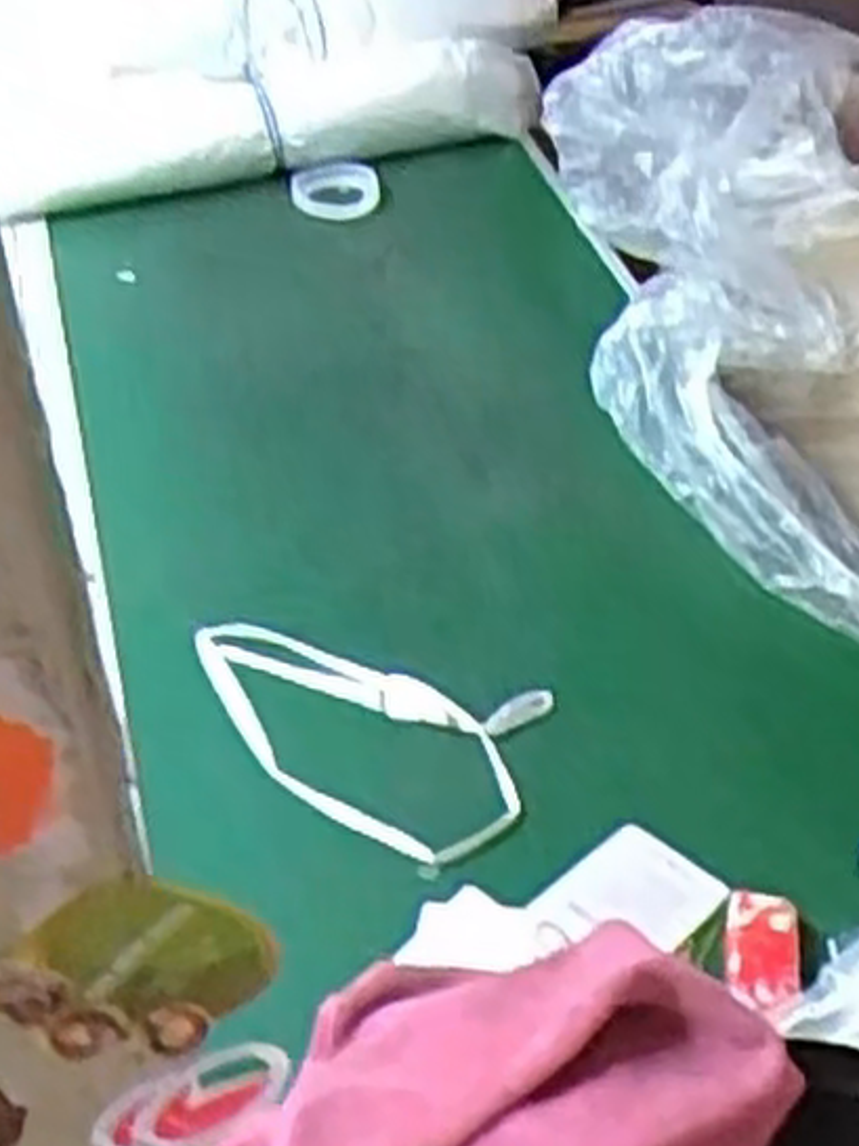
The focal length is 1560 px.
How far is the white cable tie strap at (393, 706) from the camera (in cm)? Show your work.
Edges: (195, 631), (551, 712)
True size ≈ 15.2 cm
Size in pixels = √((551 − 195)² + (712 − 631)²) = 365 px
Distance from the camera = focal length × true size ÷ size in pixels = 1560 × 15.2 ÷ 365 = 65.0 cm
